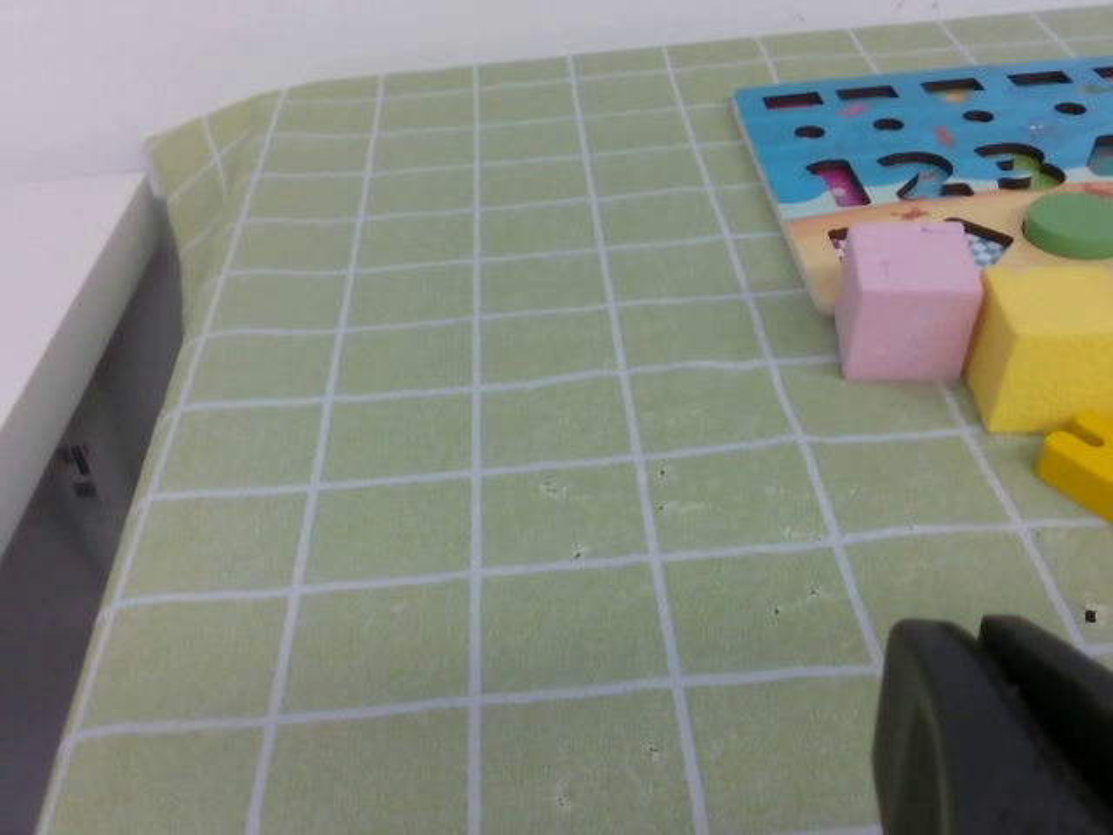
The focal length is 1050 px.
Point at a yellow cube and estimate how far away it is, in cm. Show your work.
Position in the image: (1047, 345)
Edges: (1039, 267), (1039, 432)
Span in pixels = 432 - 267 = 165 px
Actual span ≈ 5.0 cm
Distance from the camera = focal length · actual span / span in pixels = 1050 · 5.0 / 165 = 31.8 cm
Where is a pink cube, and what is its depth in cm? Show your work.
Position in the image: (905, 300)
Edges: (909, 221), (909, 380)
Span in pixels = 380 - 221 = 159 px
Actual span ≈ 5.1 cm
Distance from the camera = focal length · actual span / span in pixels = 1050 · 5.1 / 159 = 33.7 cm
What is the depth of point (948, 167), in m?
0.448
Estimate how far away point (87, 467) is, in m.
0.608
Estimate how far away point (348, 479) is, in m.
0.330
